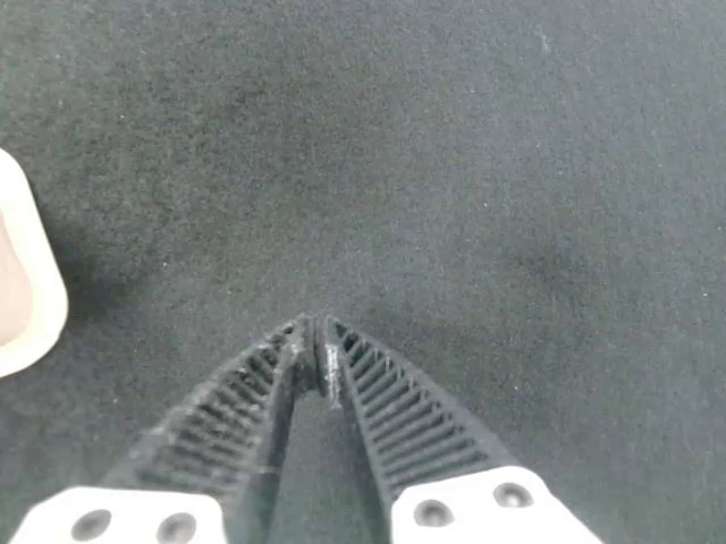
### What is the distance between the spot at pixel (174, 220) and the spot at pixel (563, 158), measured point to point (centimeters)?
15.7 centimeters

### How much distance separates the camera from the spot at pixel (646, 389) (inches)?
7.7 inches

